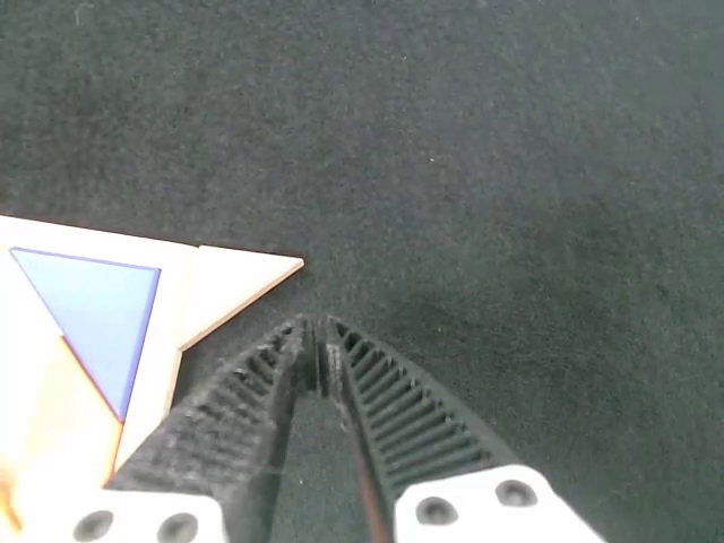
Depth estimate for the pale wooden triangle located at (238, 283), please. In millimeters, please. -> 171 mm
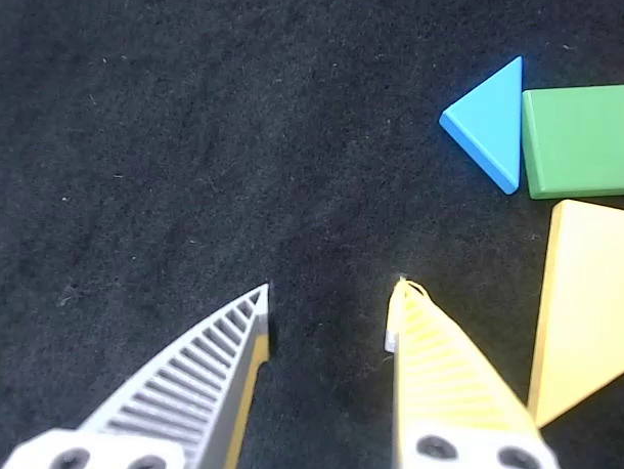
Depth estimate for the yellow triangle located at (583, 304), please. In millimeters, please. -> 138 mm
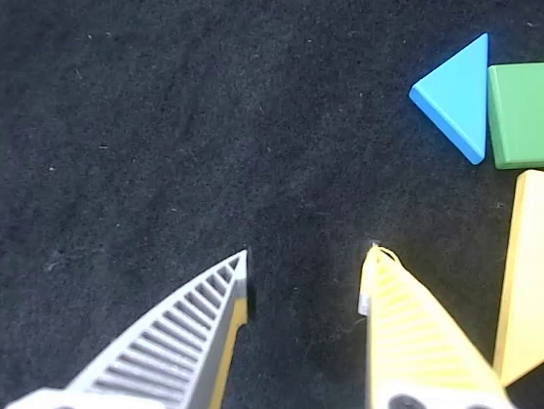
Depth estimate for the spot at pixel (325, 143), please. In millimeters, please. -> 155 mm
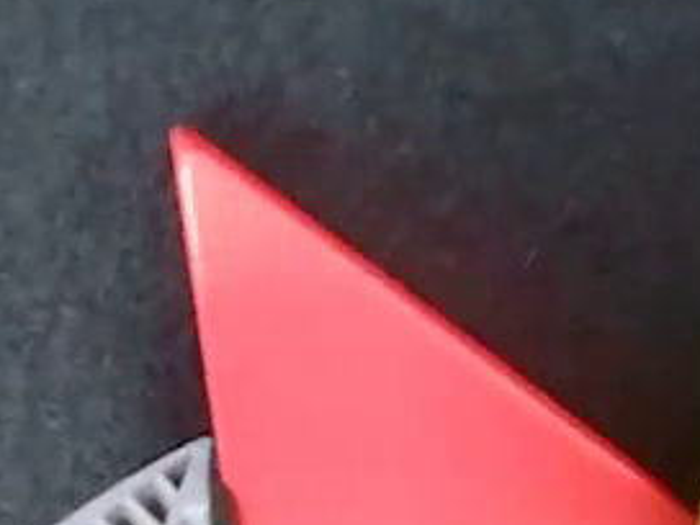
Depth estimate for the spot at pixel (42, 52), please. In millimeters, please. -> 96 mm
